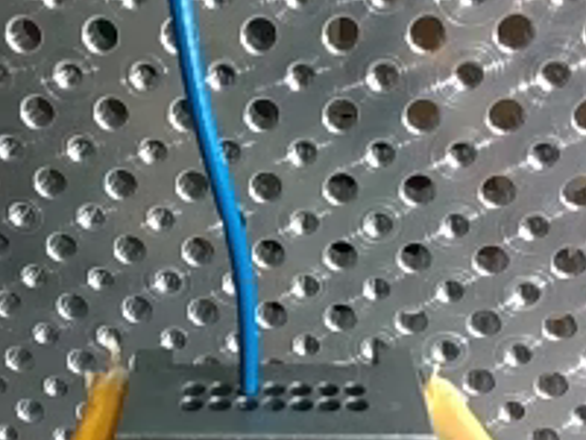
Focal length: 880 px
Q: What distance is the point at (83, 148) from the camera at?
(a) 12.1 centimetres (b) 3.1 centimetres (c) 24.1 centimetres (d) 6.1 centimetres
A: c
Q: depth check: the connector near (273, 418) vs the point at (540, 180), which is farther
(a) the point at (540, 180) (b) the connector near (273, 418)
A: a
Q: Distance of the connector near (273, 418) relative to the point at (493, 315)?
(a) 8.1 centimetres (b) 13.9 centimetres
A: b
